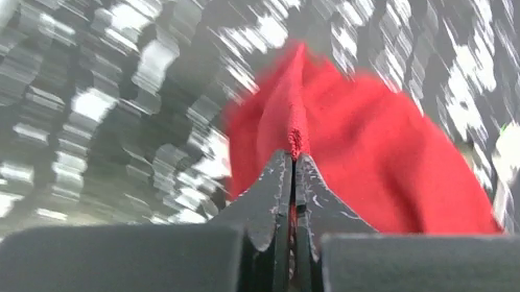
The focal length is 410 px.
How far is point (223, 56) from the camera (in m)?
0.41
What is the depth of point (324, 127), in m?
0.42
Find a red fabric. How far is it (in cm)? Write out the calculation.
Location: (380, 154)
Opposite edges: (229, 111), (469, 168)
Size in pixels = √((469 - 229)² + (168 - 111)²) = 247 px
Real size ≈ 26.2 cm
Depth = focal length · real size / size in pixels = 410 · 26.2 / 247 = 43.5 cm
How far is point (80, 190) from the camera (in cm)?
33.9
